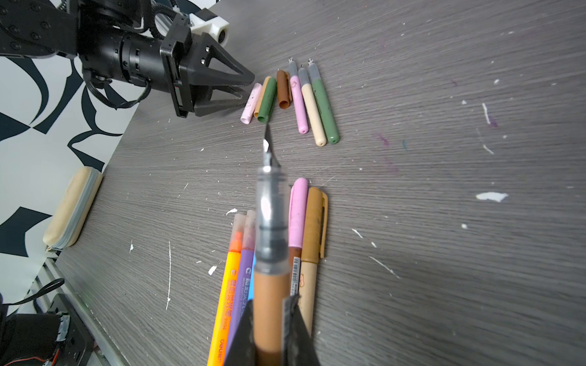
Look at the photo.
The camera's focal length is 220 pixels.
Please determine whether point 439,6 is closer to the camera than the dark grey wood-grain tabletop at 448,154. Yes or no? No.
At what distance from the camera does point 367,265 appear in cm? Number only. 15.6
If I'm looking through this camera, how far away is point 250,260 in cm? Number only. 19.1
